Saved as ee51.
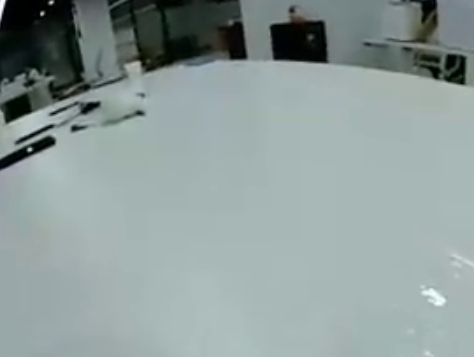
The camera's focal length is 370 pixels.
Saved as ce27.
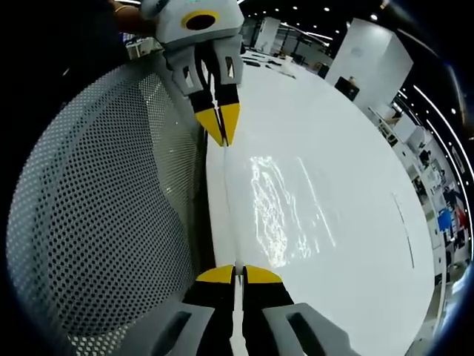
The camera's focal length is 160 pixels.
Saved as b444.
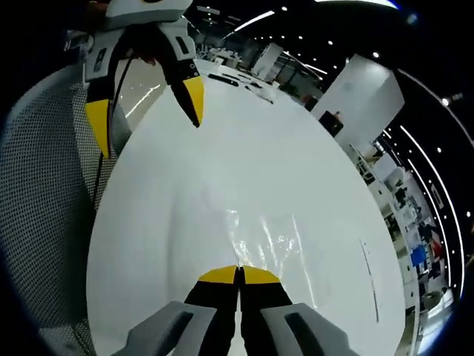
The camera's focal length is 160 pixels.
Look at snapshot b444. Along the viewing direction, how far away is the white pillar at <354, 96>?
About 1.609 m from the camera.
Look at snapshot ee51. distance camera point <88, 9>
I'd estimate 5.129 m.
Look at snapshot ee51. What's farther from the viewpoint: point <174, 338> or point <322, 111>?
Point <322, 111> is the farther one.
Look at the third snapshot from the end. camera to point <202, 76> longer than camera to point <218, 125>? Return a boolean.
true
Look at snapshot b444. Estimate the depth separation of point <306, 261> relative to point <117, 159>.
Around 0.042 m, I think.
